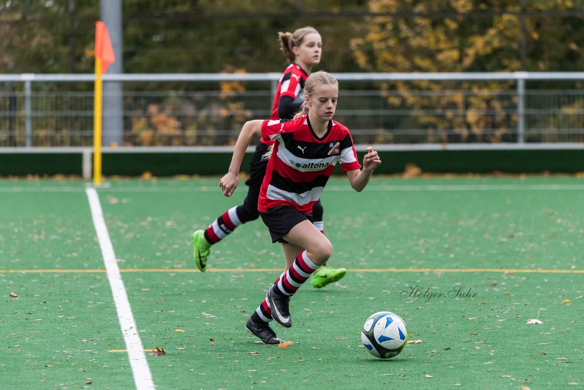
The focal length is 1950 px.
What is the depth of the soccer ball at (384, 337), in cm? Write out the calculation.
Endpoints: (384, 311), (384, 358)
Physical size ≈ 24.1 cm
Size in pixels = 358 - 311 = 47 px
Distance = focal length · physical size / size in pixels = 1950 · 24.1 / 47 = 999.9 cm
